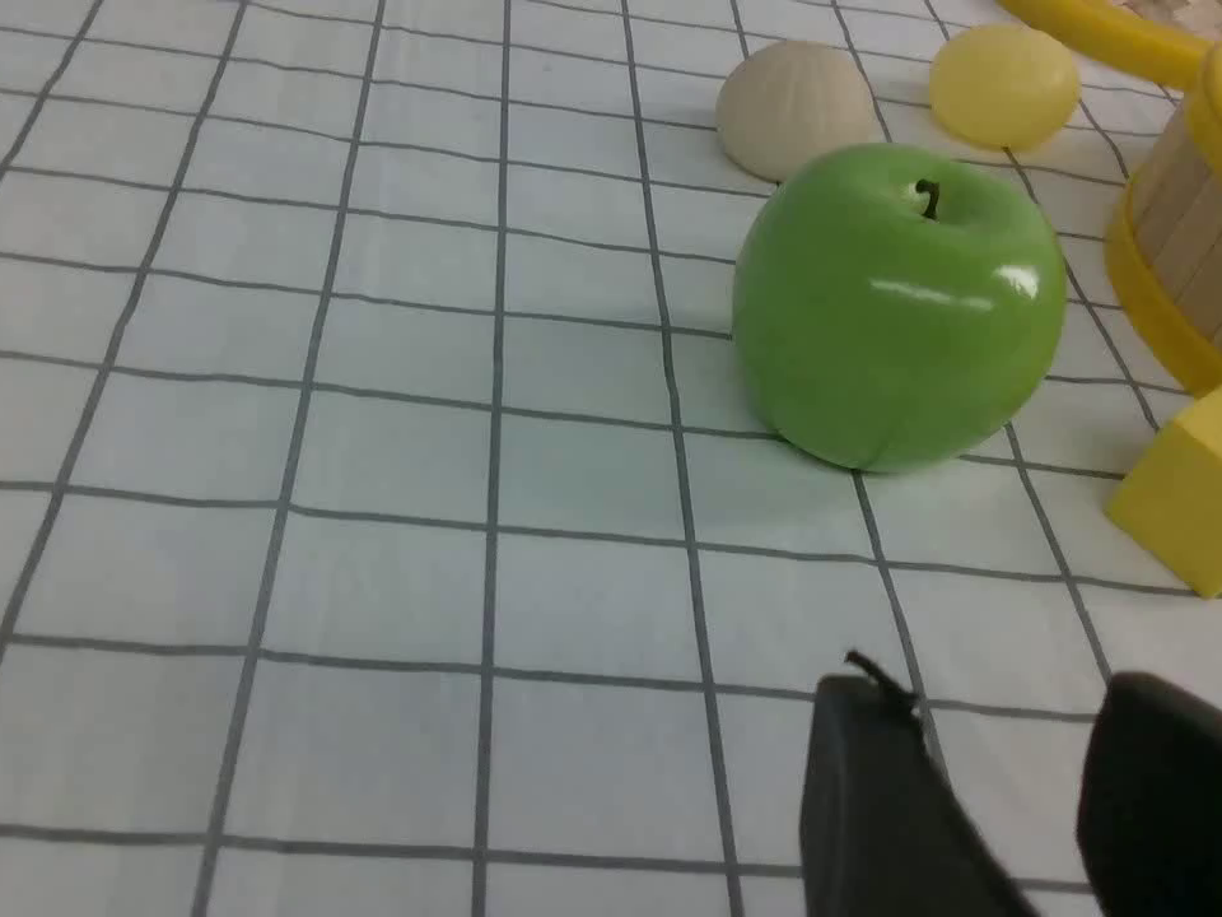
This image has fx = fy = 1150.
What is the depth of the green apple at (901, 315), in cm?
27.2
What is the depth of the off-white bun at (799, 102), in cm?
37.8
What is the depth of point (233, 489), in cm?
26.7
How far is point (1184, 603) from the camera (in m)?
0.289
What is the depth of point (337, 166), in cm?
36.2
